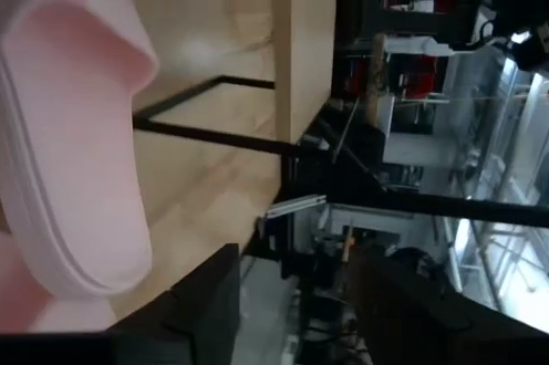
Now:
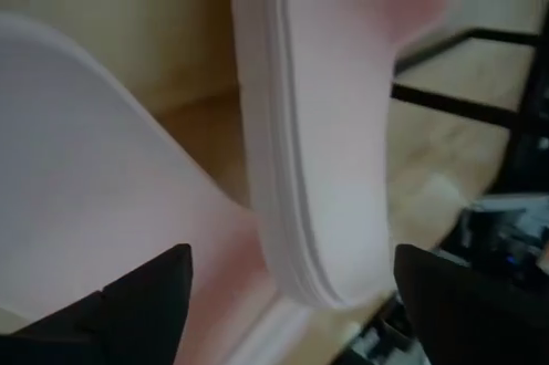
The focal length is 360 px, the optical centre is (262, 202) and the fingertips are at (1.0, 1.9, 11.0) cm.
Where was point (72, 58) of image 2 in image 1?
out of view
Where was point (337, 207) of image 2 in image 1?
[90, 214]
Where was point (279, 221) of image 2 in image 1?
[33, 231]
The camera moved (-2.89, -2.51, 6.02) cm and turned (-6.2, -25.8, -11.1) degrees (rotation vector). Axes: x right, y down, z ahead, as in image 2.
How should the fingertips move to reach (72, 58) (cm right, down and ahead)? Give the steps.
Match in image 1: out of view, so can't triangulate
Estimated depth ≈ 11.5 cm
Right of the camera = (x - centre x) * depth / focal length = (72 - 262) * 11.5 / 360 = -6.1 cm
Down from the camera = (y - centre y) * depth / focal length = (58 - 202) * 11.5 / 360 = -4.6 cm
From the fingertips = (right, down, depth) - fingertips = (-6.1, -4.6, 11.5) - (1.0, 1.9, 11.0) = (-7.1, -6.5, 0.5) cm
Between the fingers? no
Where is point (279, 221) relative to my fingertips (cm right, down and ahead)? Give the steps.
Match in image 1: (33, 231)
Lens distortion: small
With the camera's turn undone = (33, 231) rotated by (6.2, 25.8, 11.1) degrees = (221, 167)
Disparity in x = 221 - 279 = -58 px
Pixels from centre = 221 - 262 = -41 px
Depth = (focal length * move right - pixels from centre * move ahead) / disparity = (360 * (-2.89) - (-41) * 6.02) / (-58) = (-1040.4 - (-246.82)) / (-58) = -793.58 / (-58) = 13.7 cm
Right of the camera = (x - centre x) * depth / focal length = (279 - 262) * 13.7 / 360 = 0.6 cm
Down from the camera = (y - centre y) * depth / focal length = (221 - 202) * 13.7 / 360 = 0.7 cm
From the fingertips = (right, down, depth) - fingertips = (0.6, 0.7, 13.7) - (1.0, 1.9, 11.0) = (-0.4, -1.2, 2.7) cm
Between the fingers? no
